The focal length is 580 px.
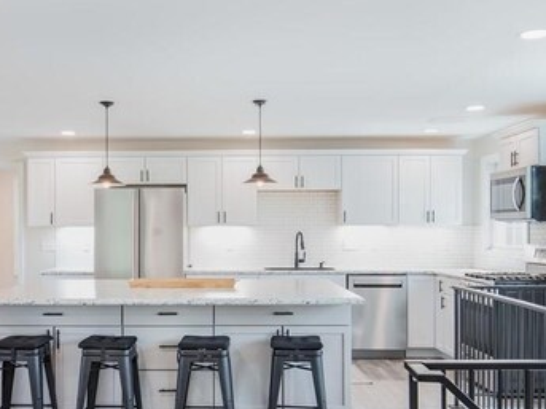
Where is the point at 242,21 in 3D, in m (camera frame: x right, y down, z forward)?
(-0.16, -0.95, 3.06)

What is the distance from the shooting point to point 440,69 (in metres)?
4.10

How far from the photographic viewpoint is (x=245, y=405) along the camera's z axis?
3.95 m

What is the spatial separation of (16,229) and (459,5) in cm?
571

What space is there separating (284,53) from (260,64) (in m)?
0.27

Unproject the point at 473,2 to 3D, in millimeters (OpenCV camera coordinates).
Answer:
(945, -961, 2923)

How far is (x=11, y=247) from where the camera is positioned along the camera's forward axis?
859 centimetres

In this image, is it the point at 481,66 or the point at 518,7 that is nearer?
the point at 518,7

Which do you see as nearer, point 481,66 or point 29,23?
point 29,23

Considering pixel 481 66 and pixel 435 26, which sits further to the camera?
pixel 481 66

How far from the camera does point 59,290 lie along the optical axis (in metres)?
4.18

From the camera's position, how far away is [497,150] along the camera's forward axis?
654cm

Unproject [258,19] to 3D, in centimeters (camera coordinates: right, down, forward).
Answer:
(-8, -95, 305)

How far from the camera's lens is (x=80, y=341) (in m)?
3.89

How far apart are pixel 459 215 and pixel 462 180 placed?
1.36 feet

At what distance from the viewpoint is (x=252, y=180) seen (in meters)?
5.40

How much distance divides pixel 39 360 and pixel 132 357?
0.60m

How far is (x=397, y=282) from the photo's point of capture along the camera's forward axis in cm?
638

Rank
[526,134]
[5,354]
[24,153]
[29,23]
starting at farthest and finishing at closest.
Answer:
[24,153], [526,134], [5,354], [29,23]

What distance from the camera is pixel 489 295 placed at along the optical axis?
14.0 feet

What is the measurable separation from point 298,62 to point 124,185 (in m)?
3.26

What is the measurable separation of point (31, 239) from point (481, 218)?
529cm

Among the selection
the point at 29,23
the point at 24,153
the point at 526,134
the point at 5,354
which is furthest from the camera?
the point at 24,153
